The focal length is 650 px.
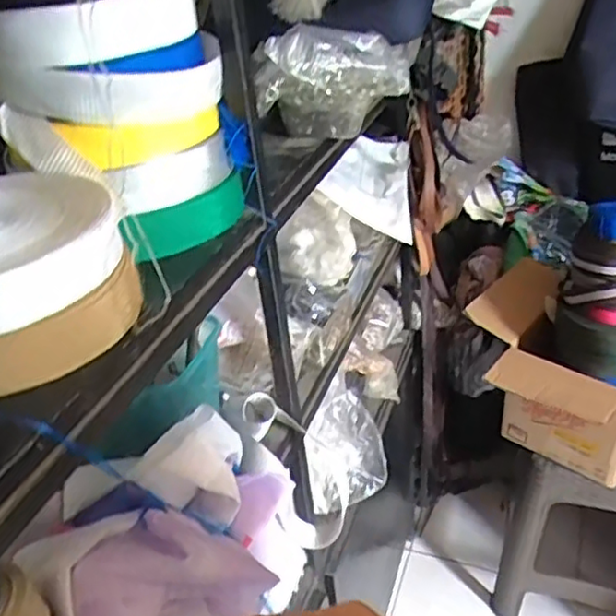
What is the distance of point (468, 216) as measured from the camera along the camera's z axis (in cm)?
158.1

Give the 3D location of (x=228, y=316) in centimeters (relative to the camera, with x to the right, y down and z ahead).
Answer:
(-8.5, 0.9, 70.2)

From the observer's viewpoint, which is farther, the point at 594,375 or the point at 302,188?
the point at 594,375

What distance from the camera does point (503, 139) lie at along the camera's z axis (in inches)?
46.19

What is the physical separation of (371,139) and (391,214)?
211mm

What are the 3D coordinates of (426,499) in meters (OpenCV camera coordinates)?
(0.294, 0.474, 1.624)

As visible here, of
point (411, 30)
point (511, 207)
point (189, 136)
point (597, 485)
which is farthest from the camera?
point (511, 207)

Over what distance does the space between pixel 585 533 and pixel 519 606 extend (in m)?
0.28

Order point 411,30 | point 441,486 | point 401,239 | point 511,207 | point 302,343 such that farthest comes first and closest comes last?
point 441,486, point 511,207, point 401,239, point 302,343, point 411,30

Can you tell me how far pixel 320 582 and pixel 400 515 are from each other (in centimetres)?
78.5

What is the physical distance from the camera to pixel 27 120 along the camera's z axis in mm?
487

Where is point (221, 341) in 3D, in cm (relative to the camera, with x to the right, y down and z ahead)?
(-9.5, 3.7, 71.8)

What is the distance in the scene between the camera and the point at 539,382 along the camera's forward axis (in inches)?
42.66

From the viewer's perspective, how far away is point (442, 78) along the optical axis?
3.190ft

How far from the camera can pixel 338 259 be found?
826 millimetres

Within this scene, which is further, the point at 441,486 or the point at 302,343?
the point at 441,486

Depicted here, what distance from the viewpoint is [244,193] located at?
1.924 ft

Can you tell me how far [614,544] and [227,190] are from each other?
110.5 centimetres

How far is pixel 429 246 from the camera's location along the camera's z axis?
1182 mm

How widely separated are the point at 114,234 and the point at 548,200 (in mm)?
1276

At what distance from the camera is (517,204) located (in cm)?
156.1

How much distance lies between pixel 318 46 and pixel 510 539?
1164 millimetres

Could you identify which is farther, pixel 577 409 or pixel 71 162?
pixel 577 409
